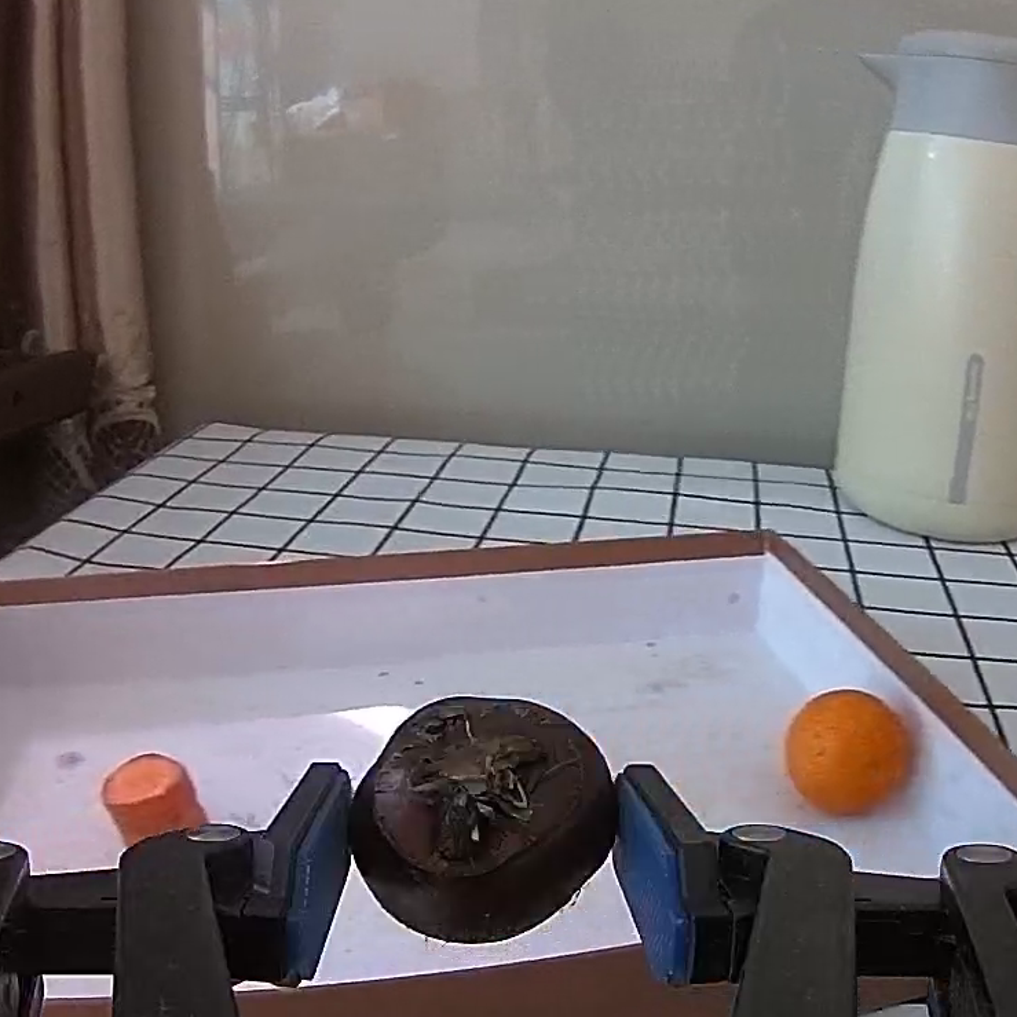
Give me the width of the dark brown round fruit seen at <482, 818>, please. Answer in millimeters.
33 mm.
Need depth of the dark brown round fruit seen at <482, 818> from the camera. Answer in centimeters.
13.1 cm.
